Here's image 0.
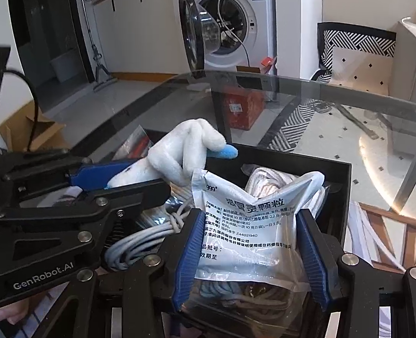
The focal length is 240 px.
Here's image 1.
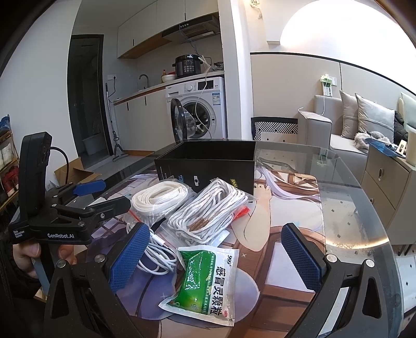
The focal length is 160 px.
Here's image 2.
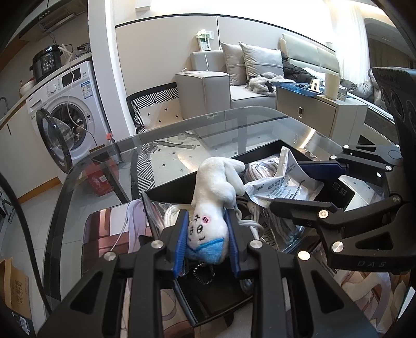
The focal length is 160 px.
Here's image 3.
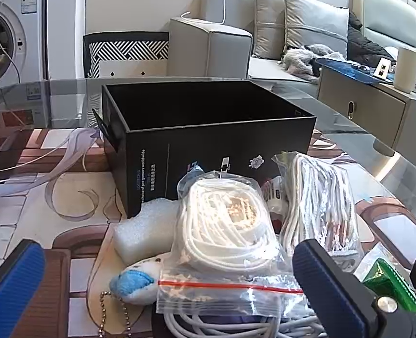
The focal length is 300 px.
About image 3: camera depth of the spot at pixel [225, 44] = 1057 millimetres.
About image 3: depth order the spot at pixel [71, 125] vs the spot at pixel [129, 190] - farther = The spot at pixel [71, 125].
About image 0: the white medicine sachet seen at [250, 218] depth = 126 millimetres.
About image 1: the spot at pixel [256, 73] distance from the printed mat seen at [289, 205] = 1746 millimetres.
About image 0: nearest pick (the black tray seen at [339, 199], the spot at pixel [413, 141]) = The black tray seen at [339, 199].
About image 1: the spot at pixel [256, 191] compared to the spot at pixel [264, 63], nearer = The spot at pixel [256, 191].
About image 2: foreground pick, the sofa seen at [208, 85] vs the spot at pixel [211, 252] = The spot at pixel [211, 252].
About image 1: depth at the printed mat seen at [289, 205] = 241 millimetres.
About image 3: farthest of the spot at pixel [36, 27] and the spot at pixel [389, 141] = The spot at pixel [36, 27].
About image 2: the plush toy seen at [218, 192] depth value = 112 millimetres.
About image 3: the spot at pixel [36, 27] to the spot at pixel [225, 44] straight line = 778 millimetres.
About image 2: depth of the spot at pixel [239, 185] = 126 millimetres.
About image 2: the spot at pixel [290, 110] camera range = 770 millimetres.
